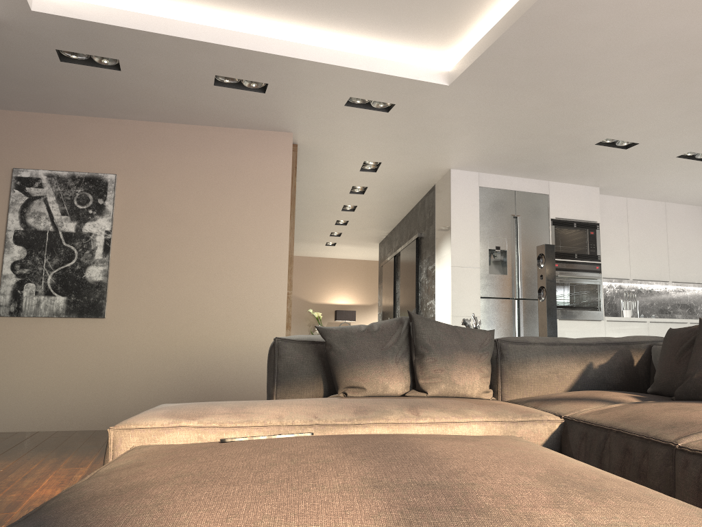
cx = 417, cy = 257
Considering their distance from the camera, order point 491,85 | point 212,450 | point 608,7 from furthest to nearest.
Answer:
point 491,85, point 608,7, point 212,450

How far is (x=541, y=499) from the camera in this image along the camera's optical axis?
33.9 inches

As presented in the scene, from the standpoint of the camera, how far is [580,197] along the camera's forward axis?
22.6 feet

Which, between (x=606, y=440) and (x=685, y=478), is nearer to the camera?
(x=685, y=478)

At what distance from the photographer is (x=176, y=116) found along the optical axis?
16.2ft

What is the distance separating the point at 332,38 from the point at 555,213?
11.7 feet

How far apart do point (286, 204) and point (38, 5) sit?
2272 millimetres

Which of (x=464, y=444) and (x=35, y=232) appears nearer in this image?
(x=464, y=444)

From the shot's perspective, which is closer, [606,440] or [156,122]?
[606,440]

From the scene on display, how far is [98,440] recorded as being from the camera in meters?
4.13

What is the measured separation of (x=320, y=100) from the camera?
4606 millimetres

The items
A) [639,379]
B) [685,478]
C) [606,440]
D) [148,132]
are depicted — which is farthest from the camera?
[148,132]

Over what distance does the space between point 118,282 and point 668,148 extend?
195 inches

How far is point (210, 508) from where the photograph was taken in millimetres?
793

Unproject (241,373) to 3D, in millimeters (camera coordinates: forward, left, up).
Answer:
(4916, 1433, -946)

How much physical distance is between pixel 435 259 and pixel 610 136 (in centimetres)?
236

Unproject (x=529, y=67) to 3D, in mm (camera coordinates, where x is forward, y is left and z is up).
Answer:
(4050, -755, 1274)

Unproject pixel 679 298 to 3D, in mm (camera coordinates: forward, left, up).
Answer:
(7997, -3470, -539)

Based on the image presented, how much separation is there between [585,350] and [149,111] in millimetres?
3861

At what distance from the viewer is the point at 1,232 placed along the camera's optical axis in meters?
4.69

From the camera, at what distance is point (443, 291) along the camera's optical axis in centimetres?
641

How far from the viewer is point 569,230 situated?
22.3 ft

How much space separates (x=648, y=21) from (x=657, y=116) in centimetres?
155
